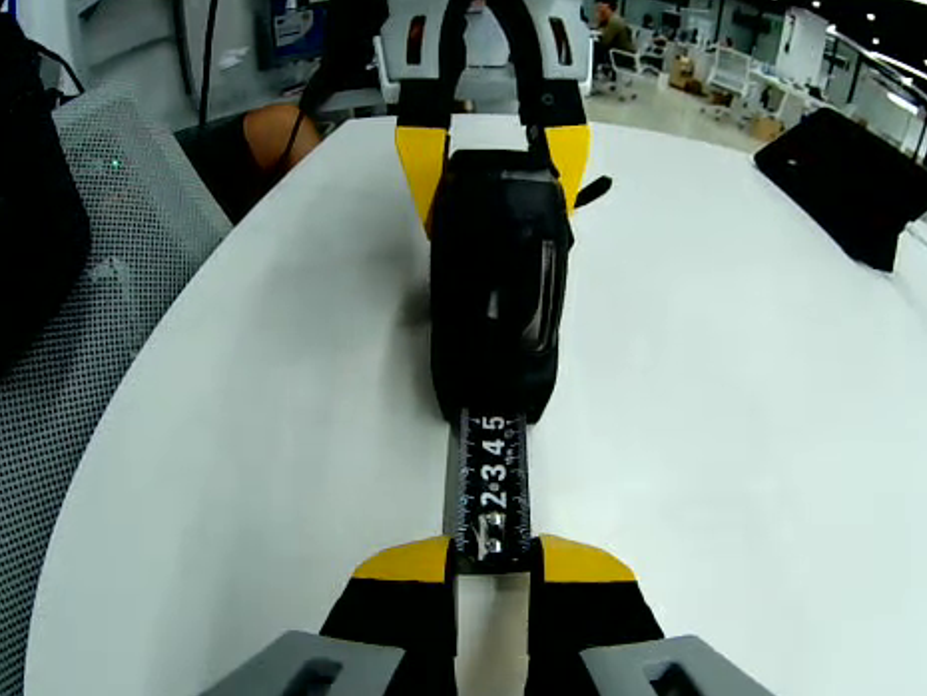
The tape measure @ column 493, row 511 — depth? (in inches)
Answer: 5 inches.
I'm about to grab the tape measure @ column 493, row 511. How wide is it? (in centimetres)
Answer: 2 centimetres.
